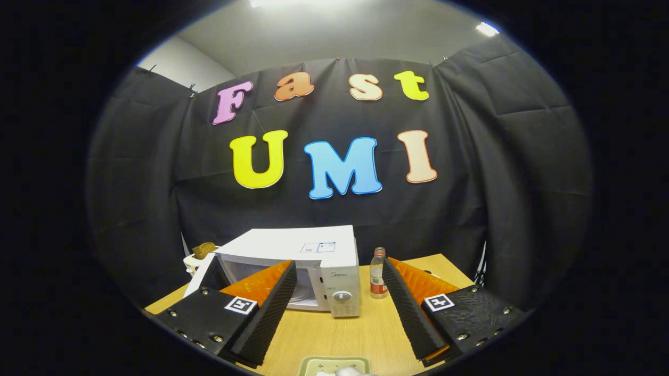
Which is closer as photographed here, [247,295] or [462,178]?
[247,295]

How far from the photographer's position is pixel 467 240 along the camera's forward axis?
0.62m

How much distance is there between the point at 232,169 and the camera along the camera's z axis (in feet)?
2.55

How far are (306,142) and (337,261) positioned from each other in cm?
62.6

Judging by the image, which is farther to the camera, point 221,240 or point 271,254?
point 221,240

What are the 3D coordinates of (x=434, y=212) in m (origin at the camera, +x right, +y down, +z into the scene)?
(0.479, 0.132, 0.706)

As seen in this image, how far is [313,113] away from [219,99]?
0.69 m

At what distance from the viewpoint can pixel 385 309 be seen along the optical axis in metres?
0.36

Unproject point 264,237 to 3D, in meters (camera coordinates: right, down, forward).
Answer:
(-0.228, 0.183, 0.501)

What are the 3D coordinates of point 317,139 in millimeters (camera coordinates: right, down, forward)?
(-82, -261, 764)

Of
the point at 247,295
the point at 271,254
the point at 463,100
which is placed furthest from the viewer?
the point at 463,100

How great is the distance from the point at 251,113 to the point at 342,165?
2.036 ft

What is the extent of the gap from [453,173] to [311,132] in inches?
29.51

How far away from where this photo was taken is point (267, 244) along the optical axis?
43.8cm

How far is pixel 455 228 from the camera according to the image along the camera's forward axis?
0.67 metres

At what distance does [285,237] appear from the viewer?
495 mm

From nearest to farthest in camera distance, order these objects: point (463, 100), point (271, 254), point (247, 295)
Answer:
point (247, 295) < point (271, 254) < point (463, 100)

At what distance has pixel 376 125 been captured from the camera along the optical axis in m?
0.76

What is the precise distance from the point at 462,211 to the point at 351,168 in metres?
0.60

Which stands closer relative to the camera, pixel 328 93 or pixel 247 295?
pixel 247 295

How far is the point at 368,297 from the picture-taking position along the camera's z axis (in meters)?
0.44

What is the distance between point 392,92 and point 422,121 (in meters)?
0.25

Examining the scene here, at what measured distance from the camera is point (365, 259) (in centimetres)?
72.2
